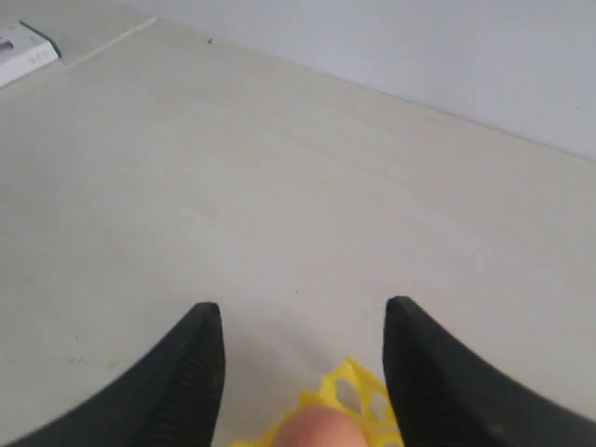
<question>which of point (128, 415) and the egg @ (317, 431) does the camera see from farther away
Format: JSON</question>
<answer>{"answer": "egg @ (317, 431)"}</answer>
<question>Camera-wise, point (225, 306) or point (232, 433), which is closer? Format: JSON</question>
<answer>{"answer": "point (232, 433)"}</answer>
<question>From the viewpoint of this shot, is point (323, 167) under 0.2 m away? Format: JSON</question>
<answer>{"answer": false}</answer>
<question>What's the straight distance from the egg @ (317, 431) over to point (128, 415), in m? Format: JSON</question>
<answer>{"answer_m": 0.141}</answer>
<question>depth of point (128, 82)
Answer in m. Format: JSON</question>
<answer>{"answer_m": 0.537}</answer>
<question>What distance separates point (277, 307) from the camera, in m? Format: JSON</question>
<answer>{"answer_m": 0.315}</answer>
<question>camera to point (439, 142) distance pls
Answer in m. Format: JSON</question>
<answer>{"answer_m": 0.401}</answer>
